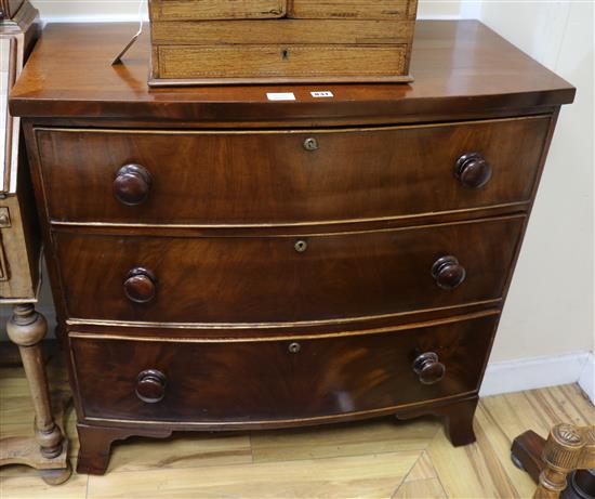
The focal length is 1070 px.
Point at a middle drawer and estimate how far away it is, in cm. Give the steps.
Position in the image: (285, 274)
Edge pixels: (64, 280), (512, 261)
Size in pixels = √((512 - 64)² + (280 - 261)²) = 448 px
True size ≈ 82.1 cm
Depth = focal length · true size / size in pixels = 1070 · 82.1 / 448 = 196.1 cm
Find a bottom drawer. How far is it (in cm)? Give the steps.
Position in the image: (278, 375)
Edge pixels: (80, 388), (483, 362)
Size in pixels = √((483 - 80)² + (388 - 362)²) = 404 px
True size ≈ 79.3 cm
Depth = focal length · true size / size in pixels = 1070 · 79.3 / 404 = 210.0 cm
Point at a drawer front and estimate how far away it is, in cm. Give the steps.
Position in the image: (283, 173)
Edge pixels: (45, 182), (539, 160)
Size in pixels = √((539 - 45)² + (182 - 160)²) = 494 px
True size ≈ 84.8 cm
Depth = focal length · true size / size in pixels = 1070 · 84.8 / 494 = 183.7 cm
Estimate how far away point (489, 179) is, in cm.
191.7
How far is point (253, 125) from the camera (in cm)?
178.3
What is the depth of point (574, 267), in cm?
236.8
